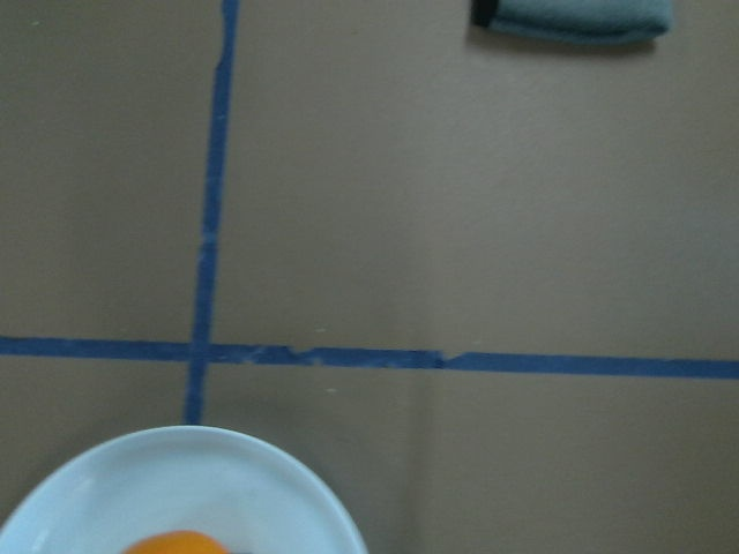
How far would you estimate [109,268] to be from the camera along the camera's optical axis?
287 mm

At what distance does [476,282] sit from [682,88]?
174mm

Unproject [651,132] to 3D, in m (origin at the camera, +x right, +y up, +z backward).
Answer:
(0.164, 0.083, -0.311)

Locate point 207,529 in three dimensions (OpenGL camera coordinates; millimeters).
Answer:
(-81, -126, -265)

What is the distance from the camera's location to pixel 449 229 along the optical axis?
29.6cm

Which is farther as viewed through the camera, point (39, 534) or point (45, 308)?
point (45, 308)

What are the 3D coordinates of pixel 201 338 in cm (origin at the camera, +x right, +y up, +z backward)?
(-9.0, -3.4, -28.2)

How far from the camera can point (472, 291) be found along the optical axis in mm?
291

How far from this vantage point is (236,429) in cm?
27.6

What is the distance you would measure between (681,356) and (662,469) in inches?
2.40

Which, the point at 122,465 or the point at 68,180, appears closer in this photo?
the point at 122,465

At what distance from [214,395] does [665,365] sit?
242 millimetres

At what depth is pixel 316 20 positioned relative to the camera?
0.316 metres

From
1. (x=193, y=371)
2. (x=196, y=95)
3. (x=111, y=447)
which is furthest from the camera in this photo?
(x=196, y=95)

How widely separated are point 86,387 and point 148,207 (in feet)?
0.329

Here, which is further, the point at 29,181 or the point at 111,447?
the point at 29,181

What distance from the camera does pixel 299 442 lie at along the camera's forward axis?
276 millimetres

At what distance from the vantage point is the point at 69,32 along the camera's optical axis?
0.311 m

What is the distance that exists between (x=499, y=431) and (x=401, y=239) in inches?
4.51

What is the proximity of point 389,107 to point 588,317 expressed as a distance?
162mm

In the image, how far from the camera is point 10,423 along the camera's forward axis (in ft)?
0.897

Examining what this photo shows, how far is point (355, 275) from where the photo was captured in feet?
0.952

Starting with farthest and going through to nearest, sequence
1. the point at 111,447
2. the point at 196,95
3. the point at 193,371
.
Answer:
the point at 196,95 > the point at 193,371 > the point at 111,447
